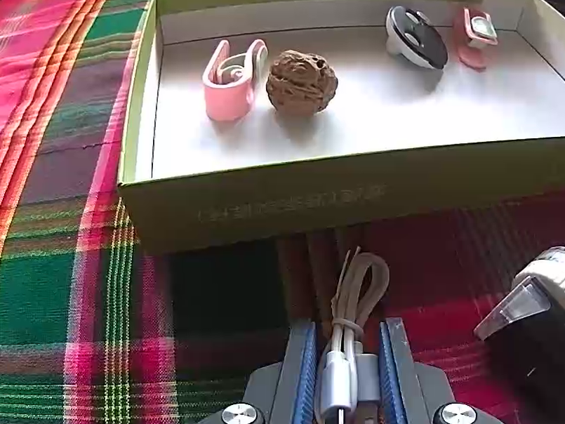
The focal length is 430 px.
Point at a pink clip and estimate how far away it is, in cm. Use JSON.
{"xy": [476, 35], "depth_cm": 22.0}
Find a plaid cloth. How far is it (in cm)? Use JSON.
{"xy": [0, 326], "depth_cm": 11.6}
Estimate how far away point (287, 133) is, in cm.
18.2
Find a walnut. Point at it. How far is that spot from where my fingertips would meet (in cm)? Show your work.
Where the fingertips would meet: pixel (344, 334), depth ~ 13.1 cm
Walnut: pixel (300, 79), depth ~ 17.3 cm
Forward = object depth - fingertip depth = 17.3 - 13.1 = 4.2 cm
Right of the fingertips ~ -1.8 cm
Down from the fingertips ~ -9.4 cm
Distance = sqrt(forward**2 + right**2 + down**2) = sqrt(4.2**2 + (-1.8)**2 + (-9.4)**2) = 10.5 cm
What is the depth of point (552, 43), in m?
0.244
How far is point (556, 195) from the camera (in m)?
0.178
